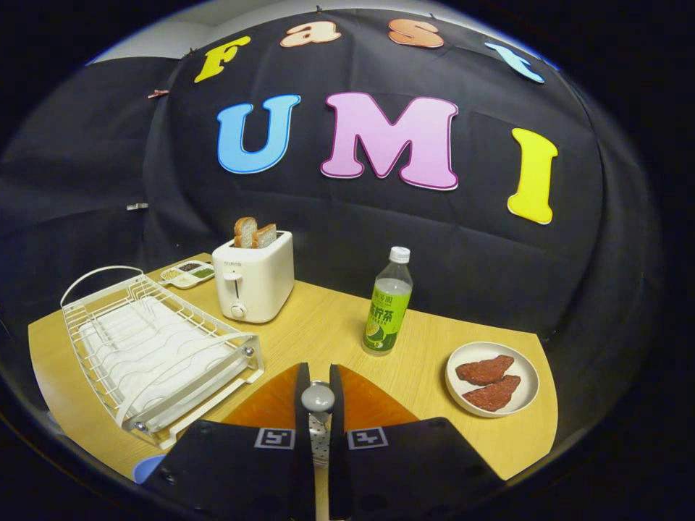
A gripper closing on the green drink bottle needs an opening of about 6.1 cm.
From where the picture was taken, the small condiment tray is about 64.0 cm away.
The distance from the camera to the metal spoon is 9.5 cm.
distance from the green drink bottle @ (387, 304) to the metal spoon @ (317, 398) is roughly 27.7 cm
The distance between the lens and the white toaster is 42.0 cm.
